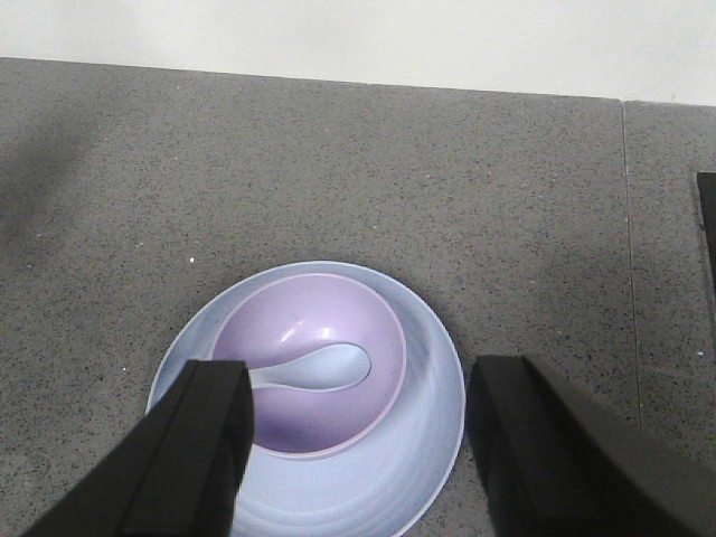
Distance of the spot at (387, 120) relative to the spot at (595, 208)? (Unit: inches) Leave out the unit.
9.0
Let me know the depth of the spot at (435, 384). (Unit: inches) Leave out the unit.
15.4
What's the range from the camera to the spot at (387, 120)? (Unit: inches) Leave out the unit.
23.5
